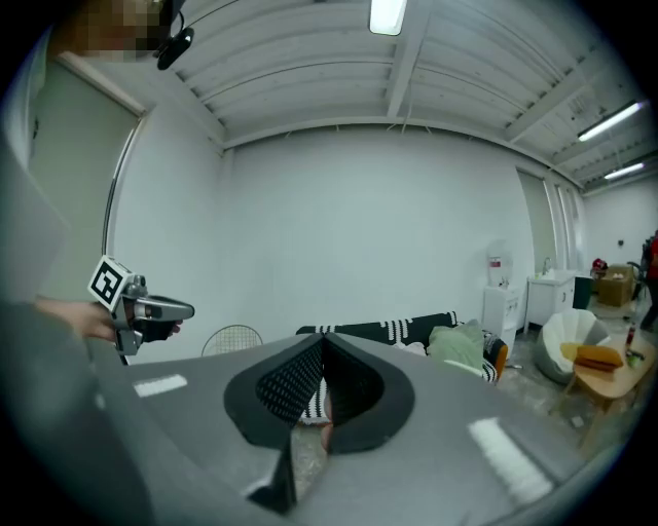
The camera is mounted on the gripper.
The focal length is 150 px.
Looking through the camera, pixel (440, 162) is about 4.9 feet away.
The real-world distance between pixel (423, 208) and pixel (273, 214) is approximately 5.4 feet.
The range from the camera to pixel (231, 198) is 5.6 feet.
Along the camera's viewing axis, the sofa located at (406, 333) is 4.7 feet out.
